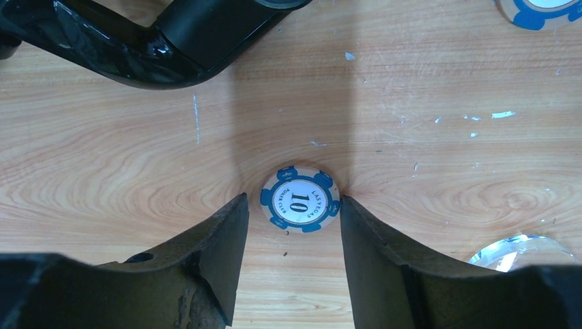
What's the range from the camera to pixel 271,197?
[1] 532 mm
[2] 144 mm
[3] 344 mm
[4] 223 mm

2

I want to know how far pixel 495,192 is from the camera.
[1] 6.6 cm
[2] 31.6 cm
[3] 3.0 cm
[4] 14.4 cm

4

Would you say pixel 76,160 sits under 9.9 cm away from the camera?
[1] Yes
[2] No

2

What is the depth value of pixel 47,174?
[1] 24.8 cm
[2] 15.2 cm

2

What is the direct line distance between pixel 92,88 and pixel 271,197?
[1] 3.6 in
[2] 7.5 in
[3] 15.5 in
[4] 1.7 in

1

